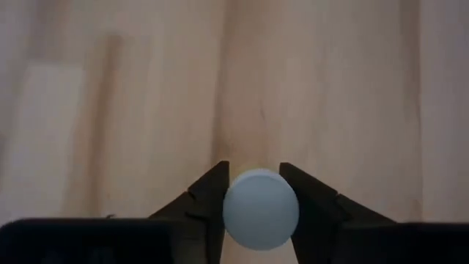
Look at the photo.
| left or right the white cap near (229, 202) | left |
